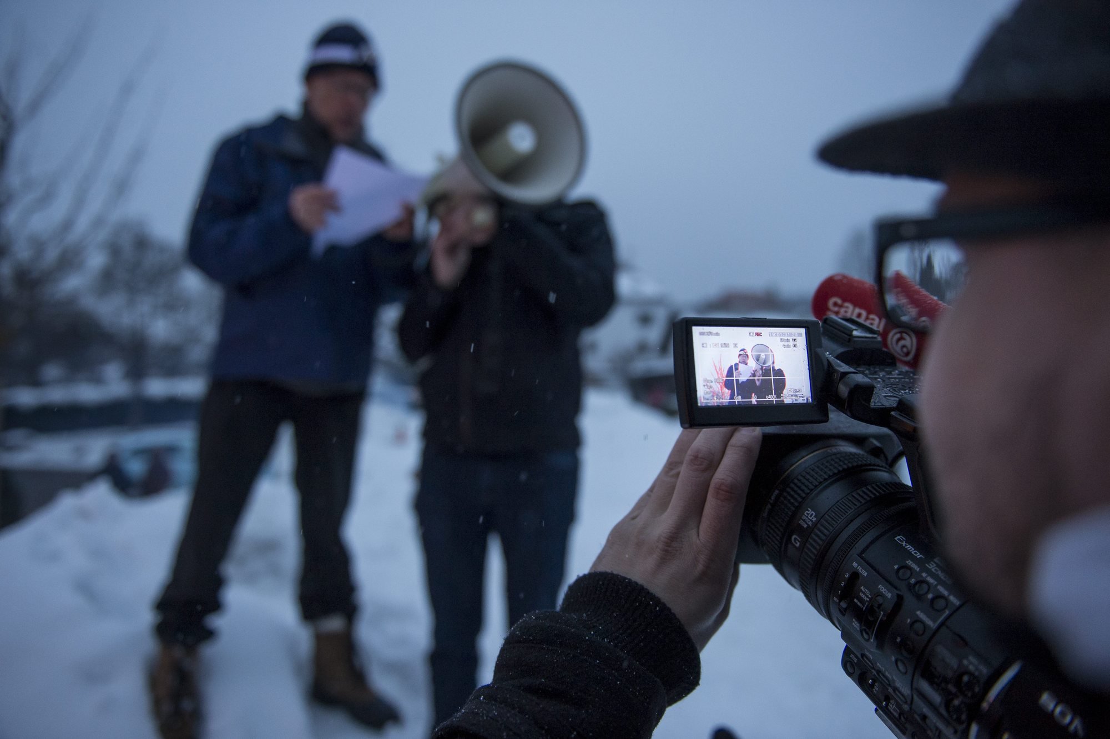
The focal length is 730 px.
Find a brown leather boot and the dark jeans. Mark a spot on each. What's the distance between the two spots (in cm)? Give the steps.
Brown leather boot: pixel (346, 682), depth ~ 186.8 cm
Dark jeans: pixel (465, 535), depth ~ 169.1 cm
Gap across the image ~ 53.1 cm
Depth gap = 186.8 - 169.1 = 17.7 cm
Straight-line distance = sqrt(gap across the image**2 + depth gap**2) = sqrt(53.1**2 + 17.7**2) = 56.0 cm
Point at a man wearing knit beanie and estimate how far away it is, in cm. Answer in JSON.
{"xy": [283, 373], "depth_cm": 183.9}
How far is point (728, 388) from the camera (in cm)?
97.0
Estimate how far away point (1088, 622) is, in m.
0.565
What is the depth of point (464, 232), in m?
1.759
